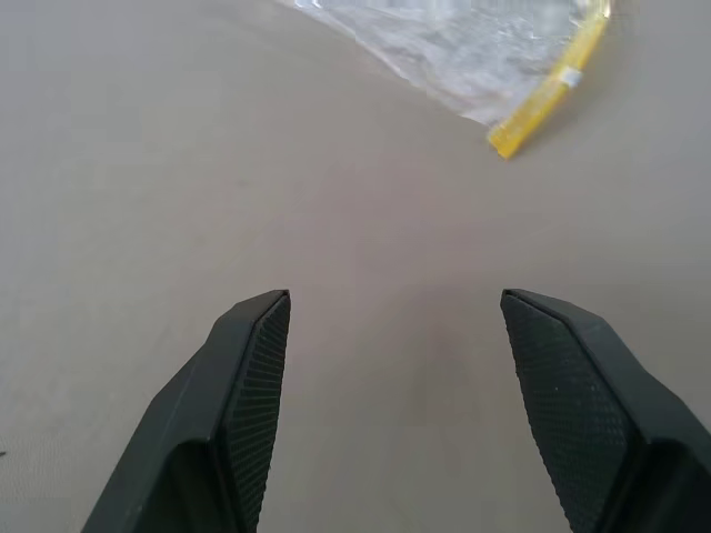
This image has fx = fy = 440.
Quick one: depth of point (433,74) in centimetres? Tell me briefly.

The z-distance from the camera to point (433,74) is 20.3 cm.

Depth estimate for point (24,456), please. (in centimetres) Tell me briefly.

Measured from the camera, point (24,456) is 11.0 cm away.

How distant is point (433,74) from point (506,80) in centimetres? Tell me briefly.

The Euclidean distance from point (506,80) to point (433,74) measures 3.3 cm.

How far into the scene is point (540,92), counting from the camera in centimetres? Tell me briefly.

Point (540,92) appears at a camera distance of 19.1 cm.

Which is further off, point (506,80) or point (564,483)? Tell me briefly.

Of point (506,80) and point (564,483), the camera is farther from point (506,80).

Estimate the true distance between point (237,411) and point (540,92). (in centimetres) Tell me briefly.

The distance separating point (237,411) and point (540,92) is roughly 18.9 cm.

